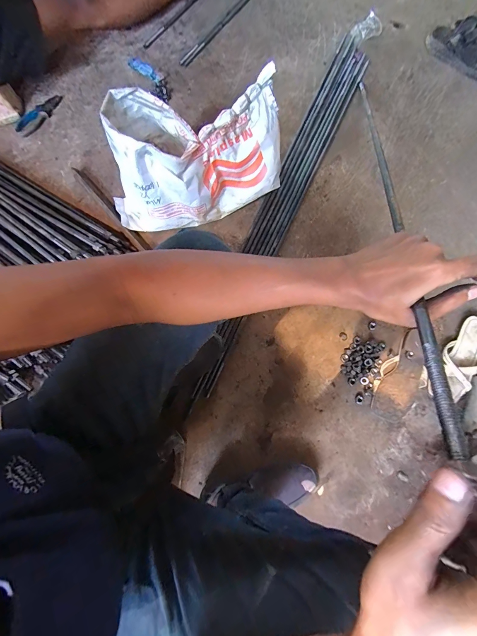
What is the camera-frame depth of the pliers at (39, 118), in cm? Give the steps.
Edge pixels: (21, 135), (61, 95)
True span across the line of sight ≈ 18.2 cm
Span in the image = sqrt((61 - 21)^2 + (135 - 95)^2) = 57 px
Focal length ≈ 300 px
Distance from the camera = focal length * true span / span in the image = 300 * 18.2 / 57 = 95.8 cm
